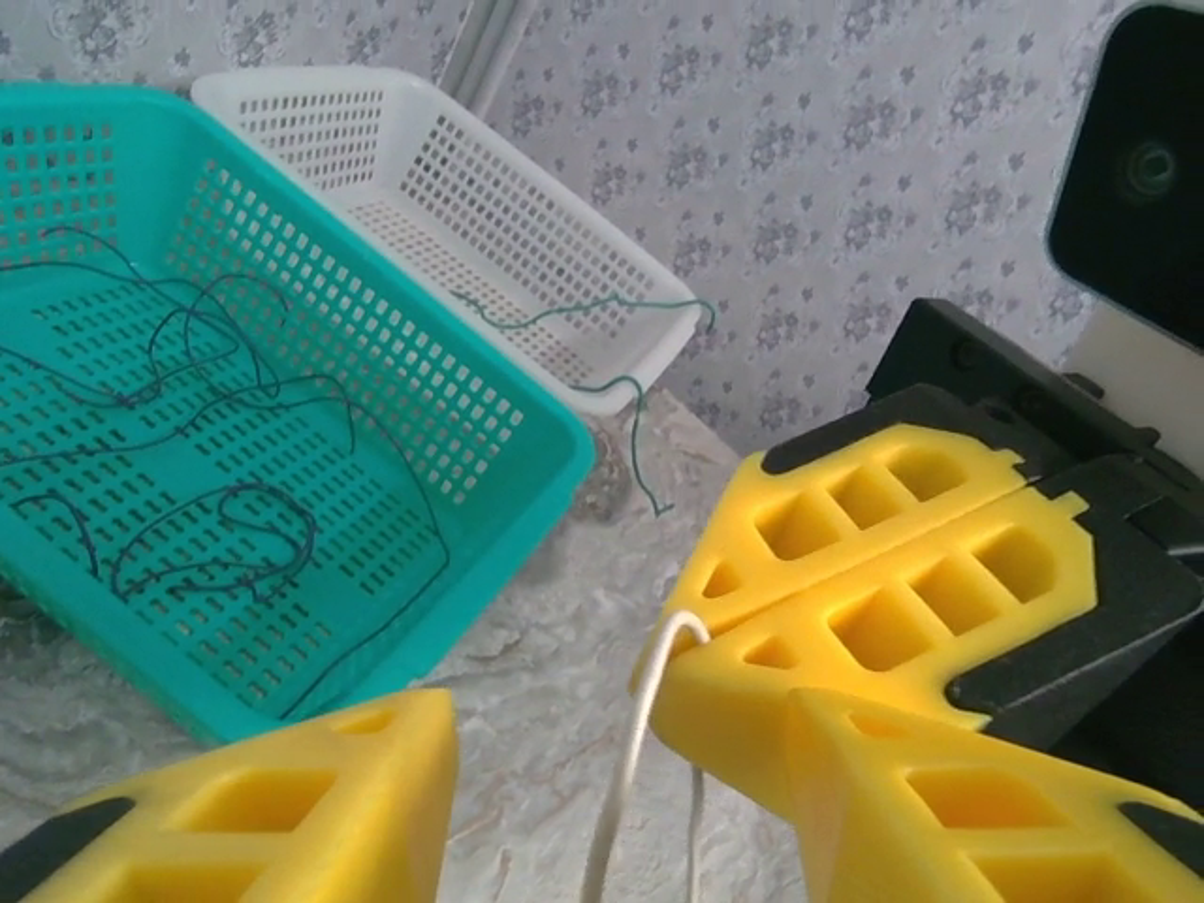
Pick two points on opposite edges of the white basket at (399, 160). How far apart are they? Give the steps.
Physical size: about 35.4 cm
Edge pixels: (287, 68), (660, 372)
Size in pixels = sqrt((660 - 287)^2 + (372 - 68)^2) = 481 px
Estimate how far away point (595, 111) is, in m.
0.743
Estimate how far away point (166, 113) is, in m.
0.433
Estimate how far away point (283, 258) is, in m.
0.451
